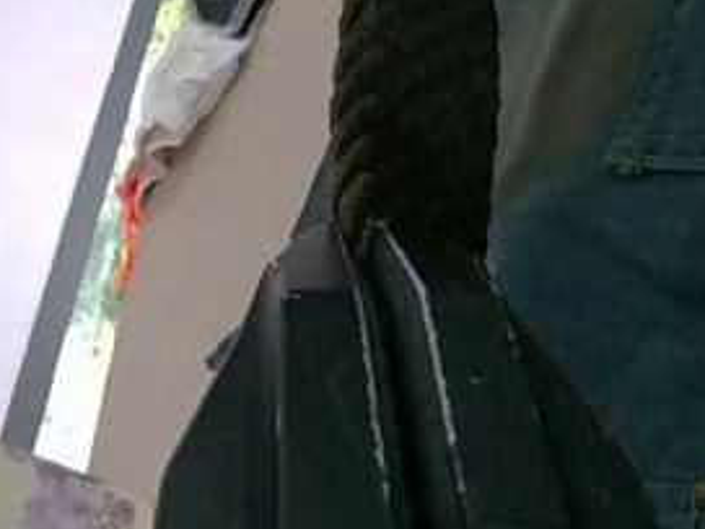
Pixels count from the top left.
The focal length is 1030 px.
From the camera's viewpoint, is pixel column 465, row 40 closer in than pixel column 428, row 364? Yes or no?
no
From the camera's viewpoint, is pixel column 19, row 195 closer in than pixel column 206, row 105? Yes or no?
no
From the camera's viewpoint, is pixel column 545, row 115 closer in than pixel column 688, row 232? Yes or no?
no
